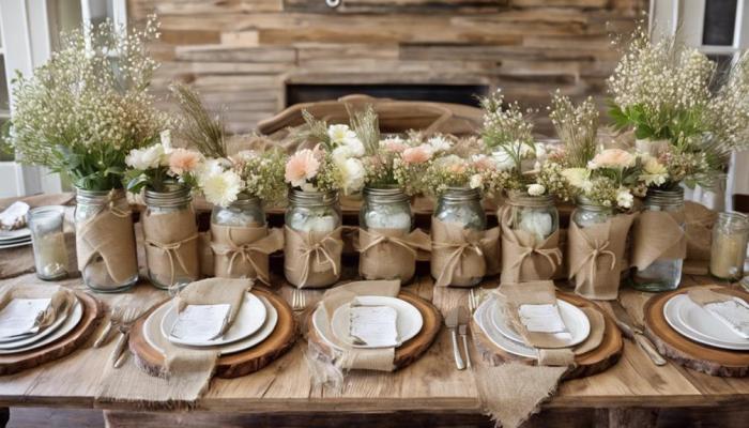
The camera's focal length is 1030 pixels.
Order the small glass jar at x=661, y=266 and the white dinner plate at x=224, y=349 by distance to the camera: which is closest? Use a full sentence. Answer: In this photo, of the small glass jar at x=661, y=266 and the white dinner plate at x=224, y=349, the one closer to the camera is the white dinner plate.
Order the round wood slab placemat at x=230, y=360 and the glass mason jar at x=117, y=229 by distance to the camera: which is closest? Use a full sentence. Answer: In this photo, of the round wood slab placemat at x=230, y=360 and the glass mason jar at x=117, y=229, the one closer to the camera is the round wood slab placemat.
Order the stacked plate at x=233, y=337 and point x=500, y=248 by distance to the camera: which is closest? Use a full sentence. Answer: In this photo, of the stacked plate at x=233, y=337 and point x=500, y=248, the one closer to the camera is the stacked plate at x=233, y=337.
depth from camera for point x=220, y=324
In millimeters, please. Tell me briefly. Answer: In camera coordinates, point x=220, y=324 has a depth of 1853 millimeters.
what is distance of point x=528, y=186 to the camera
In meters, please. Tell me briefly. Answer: The camera is separated from point x=528, y=186 by 2.045 meters.
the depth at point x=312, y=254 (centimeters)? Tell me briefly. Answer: Point x=312, y=254 is at a depth of 207.2 centimeters.
